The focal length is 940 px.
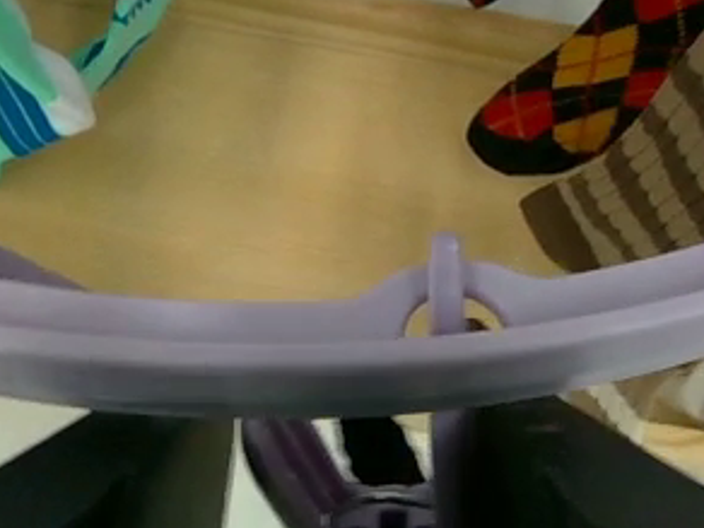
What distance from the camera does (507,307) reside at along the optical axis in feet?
0.30

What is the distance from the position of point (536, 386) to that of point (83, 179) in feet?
1.61

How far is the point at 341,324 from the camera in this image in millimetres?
90

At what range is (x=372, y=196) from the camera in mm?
550

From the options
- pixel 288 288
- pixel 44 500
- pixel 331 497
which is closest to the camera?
pixel 44 500

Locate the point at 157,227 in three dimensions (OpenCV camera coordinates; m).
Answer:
(-0.111, -0.021, 0.538)

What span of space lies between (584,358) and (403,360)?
0.057 feet

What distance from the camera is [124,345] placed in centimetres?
8.4

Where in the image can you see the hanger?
[273, 345]

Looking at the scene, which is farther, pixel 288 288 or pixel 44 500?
pixel 288 288

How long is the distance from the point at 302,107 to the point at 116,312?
0.49 metres

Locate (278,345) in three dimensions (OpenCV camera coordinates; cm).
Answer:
(-0.7, 0.7, 8.7)

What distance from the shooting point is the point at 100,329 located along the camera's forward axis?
8.8 centimetres

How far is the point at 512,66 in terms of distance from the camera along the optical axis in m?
0.56

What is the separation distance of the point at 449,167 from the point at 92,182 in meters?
0.21

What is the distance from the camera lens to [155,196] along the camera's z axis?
21.39 inches

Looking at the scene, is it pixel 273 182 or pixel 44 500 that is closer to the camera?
pixel 44 500

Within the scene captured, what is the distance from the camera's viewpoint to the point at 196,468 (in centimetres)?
10.7
